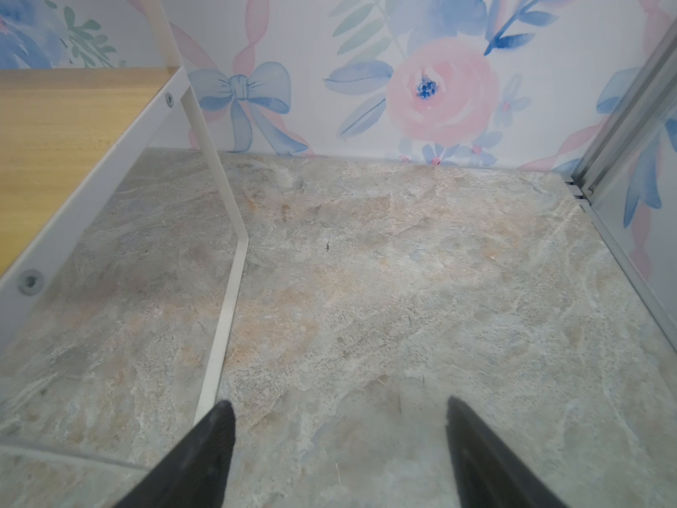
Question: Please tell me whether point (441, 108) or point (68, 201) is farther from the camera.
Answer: point (441, 108)

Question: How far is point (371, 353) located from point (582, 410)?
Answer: approx. 16.2 cm

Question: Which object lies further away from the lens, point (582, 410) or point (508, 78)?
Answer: point (508, 78)

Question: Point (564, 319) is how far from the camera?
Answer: approx. 25.9 cm

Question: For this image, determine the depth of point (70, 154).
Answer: approx. 12.8 cm

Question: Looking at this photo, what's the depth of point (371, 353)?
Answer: approx. 24.1 cm

